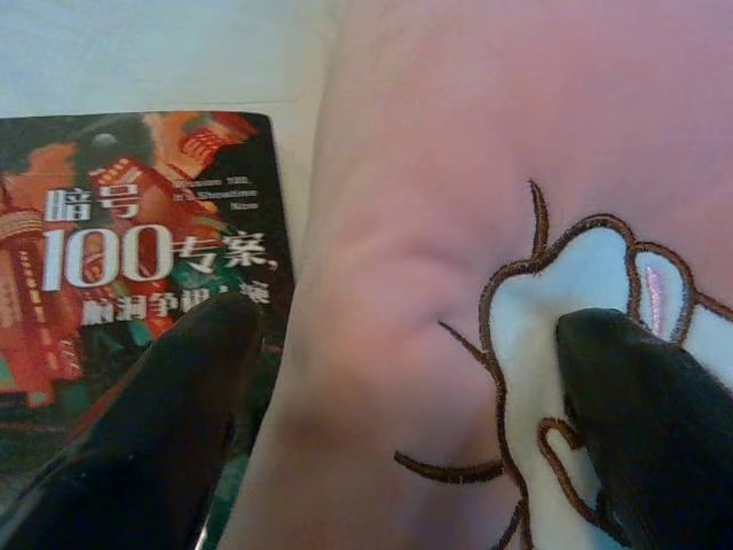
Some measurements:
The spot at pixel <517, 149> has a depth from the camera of 10.6 cm.
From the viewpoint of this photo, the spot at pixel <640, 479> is 7.0 cm away.
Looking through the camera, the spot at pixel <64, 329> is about 16.8 cm away.
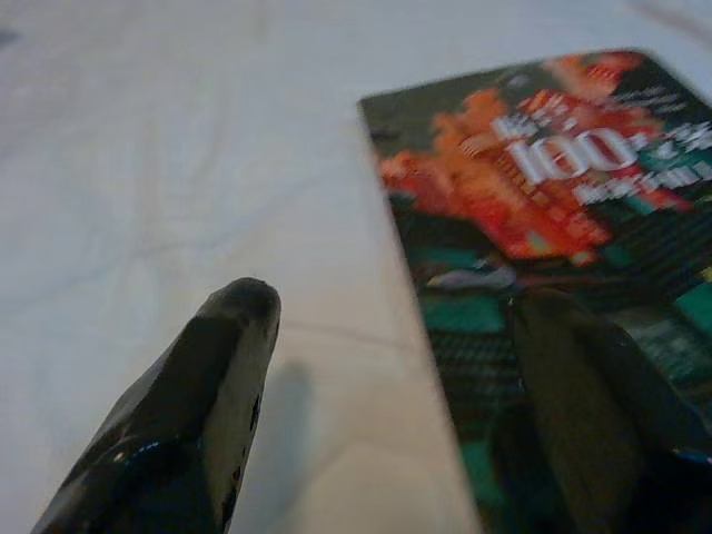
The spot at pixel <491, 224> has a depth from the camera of 16.4 cm.
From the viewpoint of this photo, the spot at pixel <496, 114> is 20.7 cm away.
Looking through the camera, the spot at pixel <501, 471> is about 11.1 cm away.
